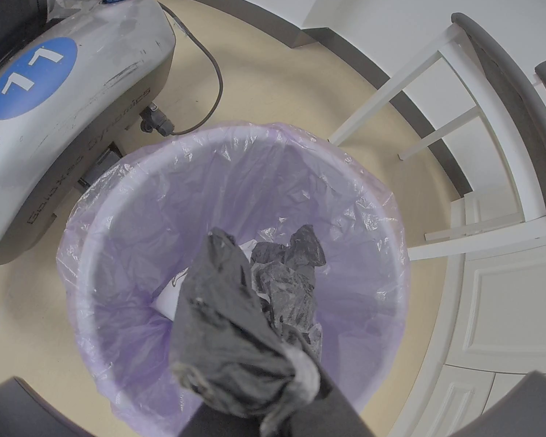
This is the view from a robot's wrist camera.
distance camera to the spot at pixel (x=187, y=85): 40.0 centimetres.
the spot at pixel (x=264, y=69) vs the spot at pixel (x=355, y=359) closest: The spot at pixel (x=355, y=359).
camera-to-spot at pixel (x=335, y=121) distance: 56.0 centimetres.
